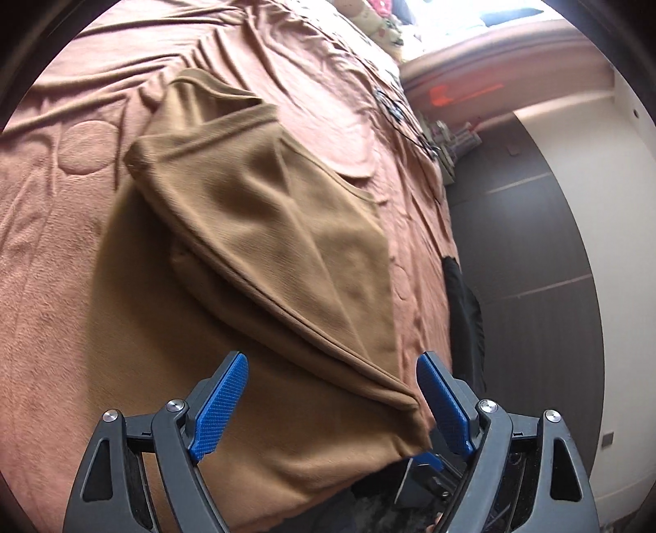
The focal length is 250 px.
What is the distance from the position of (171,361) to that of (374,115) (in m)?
0.561

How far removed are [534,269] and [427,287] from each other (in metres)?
1.219

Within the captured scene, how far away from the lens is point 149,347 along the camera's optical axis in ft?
0.346

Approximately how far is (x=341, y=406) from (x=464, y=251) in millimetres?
1538

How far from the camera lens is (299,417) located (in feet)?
0.535

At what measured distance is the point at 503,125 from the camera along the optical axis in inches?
50.20

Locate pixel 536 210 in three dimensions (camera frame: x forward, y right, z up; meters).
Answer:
(1.120, 1.274, 0.457)

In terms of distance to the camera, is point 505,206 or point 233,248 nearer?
point 233,248

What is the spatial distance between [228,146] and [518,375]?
1.580 m

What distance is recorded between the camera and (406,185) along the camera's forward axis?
471mm

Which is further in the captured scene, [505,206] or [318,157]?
[505,206]

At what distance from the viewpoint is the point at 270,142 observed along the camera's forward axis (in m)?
0.153

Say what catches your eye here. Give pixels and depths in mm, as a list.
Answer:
- tan garment (266, 229): 145 mm
- brown garment (287, 212): 155 mm

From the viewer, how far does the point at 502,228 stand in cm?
127.3

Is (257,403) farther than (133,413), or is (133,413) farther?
(257,403)

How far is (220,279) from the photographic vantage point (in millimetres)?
126

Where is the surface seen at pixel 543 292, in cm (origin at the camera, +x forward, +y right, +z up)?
(105.2, 121.0, -4.5)

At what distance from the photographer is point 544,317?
102.8 centimetres
